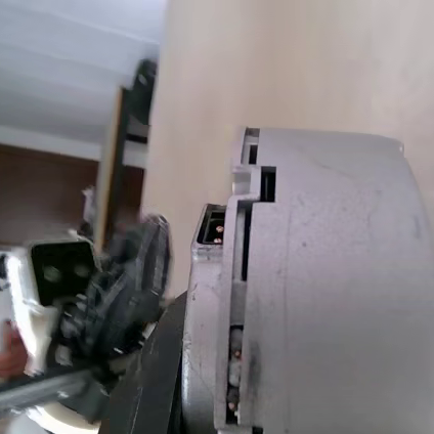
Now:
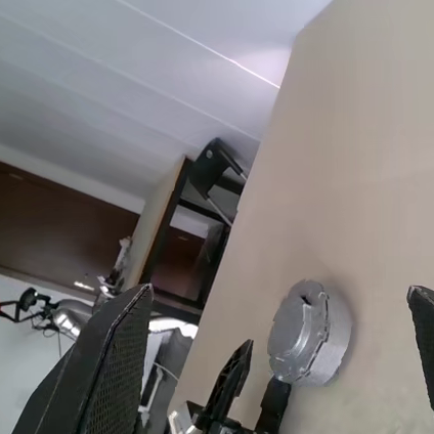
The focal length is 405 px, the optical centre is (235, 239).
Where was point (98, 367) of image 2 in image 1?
on the gripper
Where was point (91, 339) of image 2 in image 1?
on the gripper
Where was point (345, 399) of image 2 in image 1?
hidden
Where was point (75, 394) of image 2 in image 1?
on the gripper
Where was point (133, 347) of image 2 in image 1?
on the gripper
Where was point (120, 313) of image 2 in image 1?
on the gripper
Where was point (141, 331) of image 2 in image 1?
on the gripper
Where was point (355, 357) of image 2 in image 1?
hidden
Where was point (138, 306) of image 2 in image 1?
on the gripper
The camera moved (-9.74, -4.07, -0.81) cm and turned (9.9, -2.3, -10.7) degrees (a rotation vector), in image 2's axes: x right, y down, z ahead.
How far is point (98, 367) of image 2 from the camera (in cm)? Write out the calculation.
Same point in image 1: it moves with the camera, so can't triangulate
Depth ≈ 7.0 cm
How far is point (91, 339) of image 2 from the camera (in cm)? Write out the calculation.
Same point in image 1: it moves with the camera, so can't triangulate
Depth ≈ 7.8 cm
